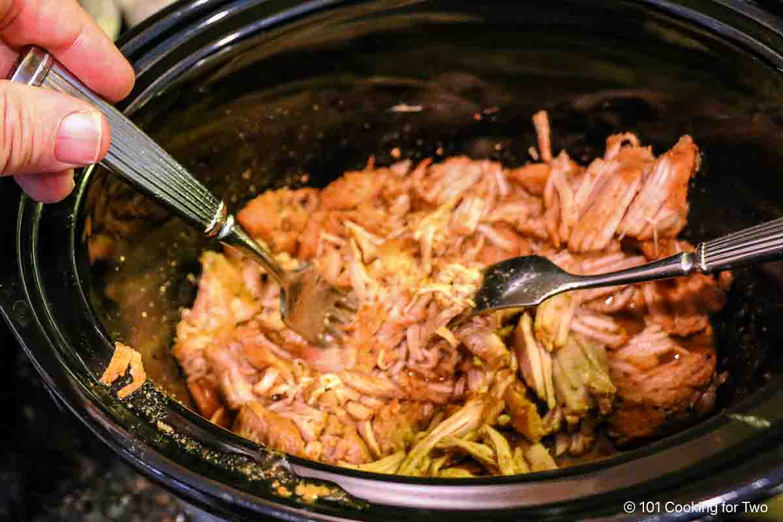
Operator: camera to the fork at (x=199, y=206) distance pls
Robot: About 322 millimeters.
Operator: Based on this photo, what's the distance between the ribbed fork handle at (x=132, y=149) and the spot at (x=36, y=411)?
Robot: The distance is about 137 millimeters.
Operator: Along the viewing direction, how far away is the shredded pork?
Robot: I'd say 372 millimeters.
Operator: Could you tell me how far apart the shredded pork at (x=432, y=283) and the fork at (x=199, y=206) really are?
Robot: I'd say 100 millimeters.
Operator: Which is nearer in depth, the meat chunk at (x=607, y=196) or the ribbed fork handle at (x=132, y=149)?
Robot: The ribbed fork handle is nearer.
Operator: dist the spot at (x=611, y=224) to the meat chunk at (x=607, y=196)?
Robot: Estimated: 12 millimeters.
